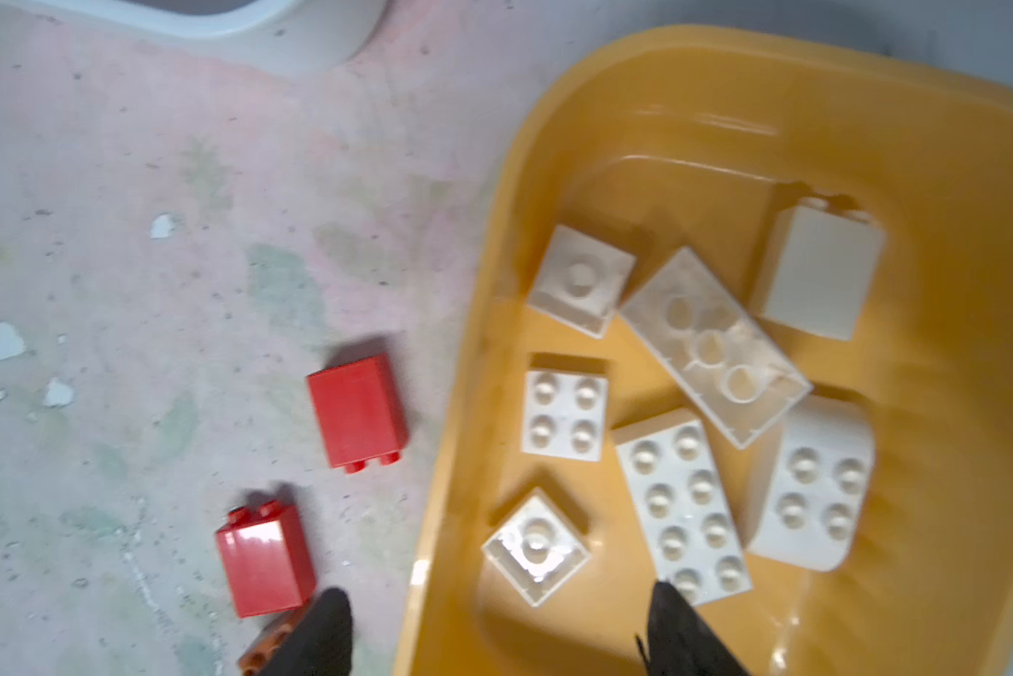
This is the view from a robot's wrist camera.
**Question:** If the white lego @ (686, 316)'s image x-coordinate (increasing rightward) were mistakenly reported using the red lego @ (359, 410)'s, would the value be too large or too small?
**Answer:** Too small

**Question:** Is the strip of image to the left of the white lego @ (686, 316) narrower than the strip to its right?
**Answer:** No

